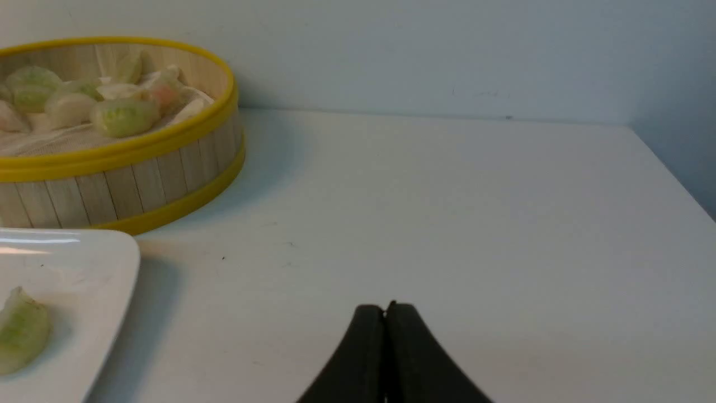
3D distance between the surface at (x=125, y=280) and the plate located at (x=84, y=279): 30 mm
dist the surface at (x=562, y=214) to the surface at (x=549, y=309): 125 mm
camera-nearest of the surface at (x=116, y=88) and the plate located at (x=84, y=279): the plate located at (x=84, y=279)
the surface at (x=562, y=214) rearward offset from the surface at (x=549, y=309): 97 mm
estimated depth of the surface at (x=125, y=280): 327 mm
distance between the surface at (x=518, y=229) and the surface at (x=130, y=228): 304 mm
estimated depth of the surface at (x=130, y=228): 382 mm
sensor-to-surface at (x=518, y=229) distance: 418 mm
